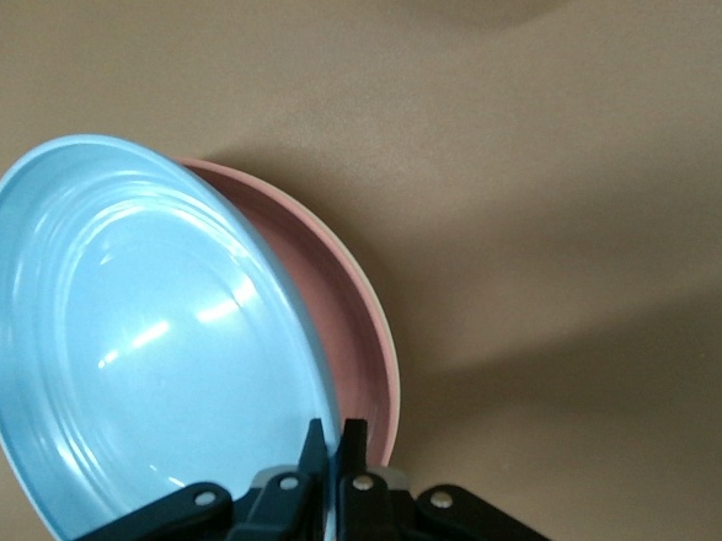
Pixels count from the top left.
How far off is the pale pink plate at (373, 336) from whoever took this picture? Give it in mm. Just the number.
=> 218
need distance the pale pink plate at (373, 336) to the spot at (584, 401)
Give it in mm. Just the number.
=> 97
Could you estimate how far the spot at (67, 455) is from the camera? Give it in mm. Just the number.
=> 219
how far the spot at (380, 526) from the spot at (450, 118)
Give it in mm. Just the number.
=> 161
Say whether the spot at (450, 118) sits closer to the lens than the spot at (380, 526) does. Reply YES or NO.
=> NO
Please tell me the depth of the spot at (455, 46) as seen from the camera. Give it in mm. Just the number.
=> 197
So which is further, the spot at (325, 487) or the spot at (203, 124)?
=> spot at (203, 124)
